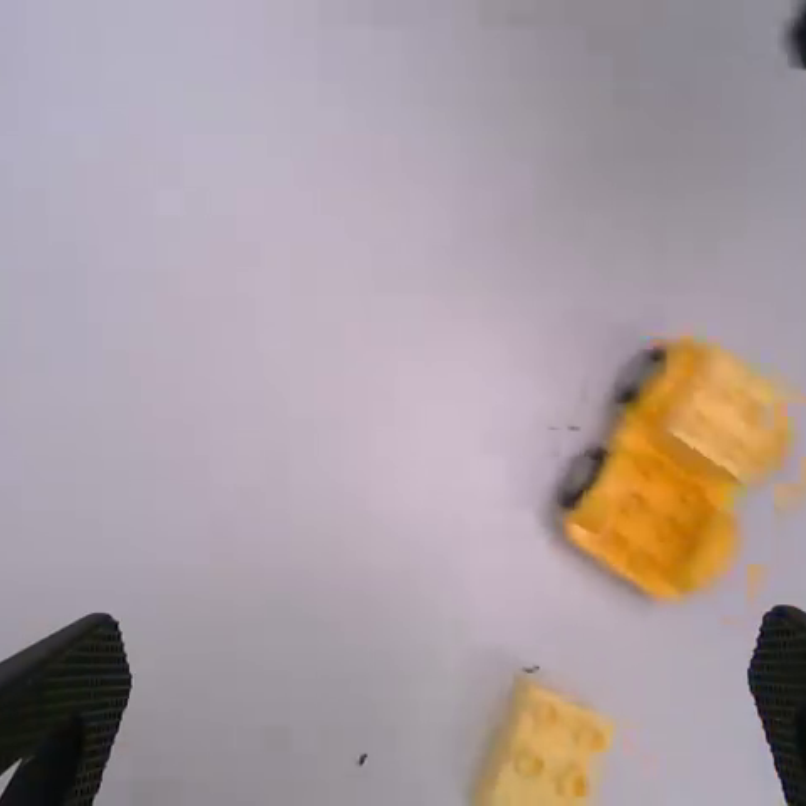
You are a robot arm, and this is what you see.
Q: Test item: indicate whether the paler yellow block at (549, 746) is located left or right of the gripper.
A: right
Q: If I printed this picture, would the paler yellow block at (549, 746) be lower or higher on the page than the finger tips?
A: lower
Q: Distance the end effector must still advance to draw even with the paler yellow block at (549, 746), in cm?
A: about 7.6cm
